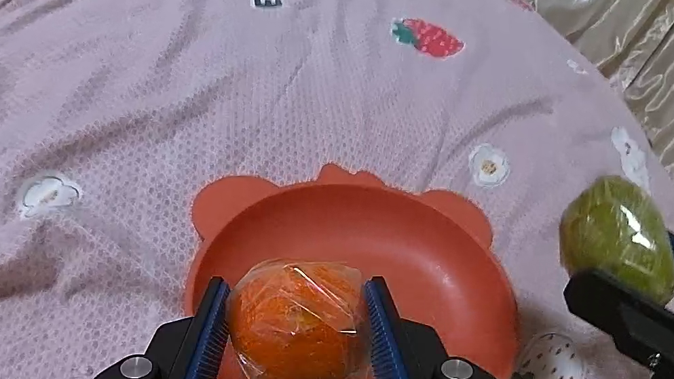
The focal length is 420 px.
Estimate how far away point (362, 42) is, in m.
0.31
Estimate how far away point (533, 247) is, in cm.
23.4
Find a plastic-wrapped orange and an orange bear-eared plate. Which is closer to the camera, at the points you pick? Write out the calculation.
Plastic-wrapped orange: at (292, 315), depth ≈ 9.4 cm
Orange bear-eared plate: at (428, 242), depth ≈ 21.8 cm
Depths: 9.4 < 21.8
Answer: plastic-wrapped orange
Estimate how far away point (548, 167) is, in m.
0.28
